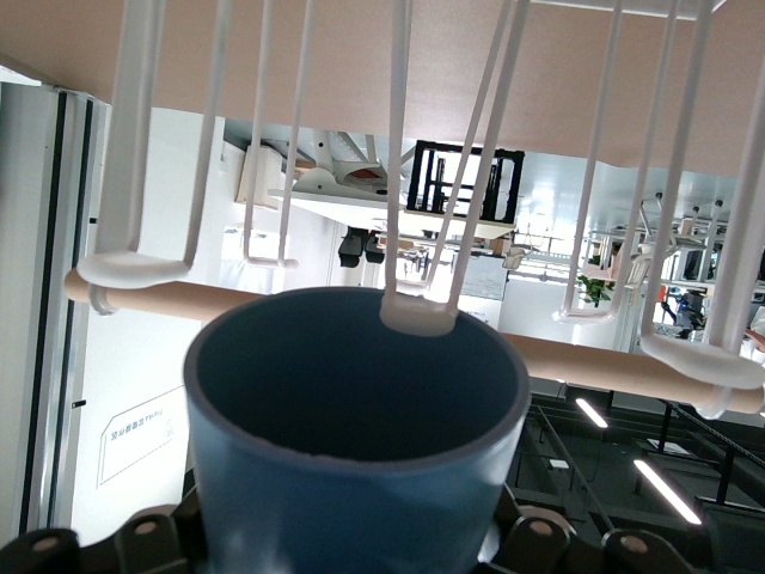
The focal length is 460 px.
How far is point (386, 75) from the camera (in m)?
0.359
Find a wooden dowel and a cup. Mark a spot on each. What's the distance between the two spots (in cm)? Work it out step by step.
Wooden dowel: pixel (591, 367), depth ≈ 15.4 cm
Cup: pixel (354, 441), depth ≈ 14.2 cm
Difference in the image plane ≈ 8.1 cm
Depth difference = 15.4 - 14.2 = 1.2 cm
Distance = √(difference in the image plane² + depth difference²) = √(8.1² + 1.2²) = 8.2 cm
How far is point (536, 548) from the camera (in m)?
0.100
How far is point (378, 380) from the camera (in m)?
0.132
